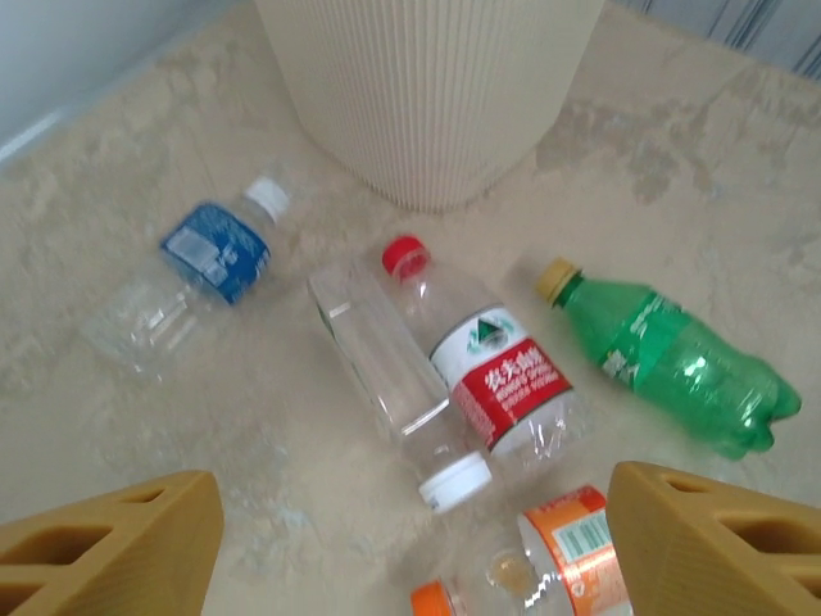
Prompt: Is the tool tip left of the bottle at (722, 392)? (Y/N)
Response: Y

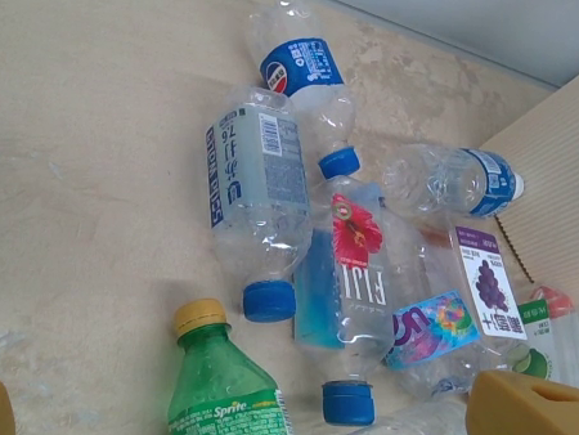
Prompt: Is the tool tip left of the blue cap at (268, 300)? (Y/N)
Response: Y

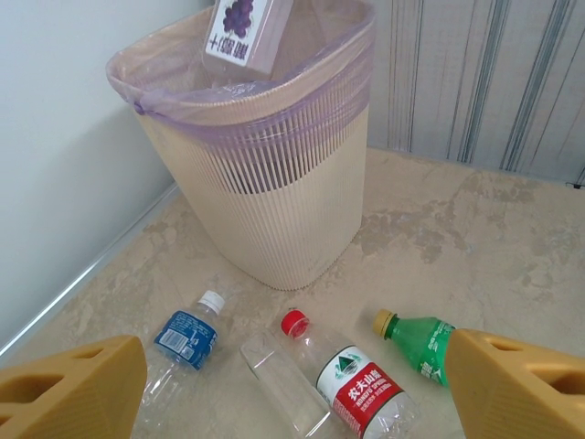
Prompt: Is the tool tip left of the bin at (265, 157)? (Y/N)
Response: N

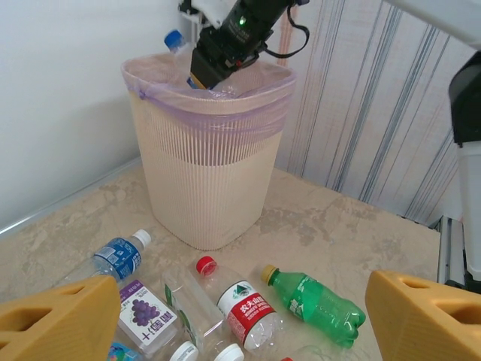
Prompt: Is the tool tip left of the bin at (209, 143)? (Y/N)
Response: N

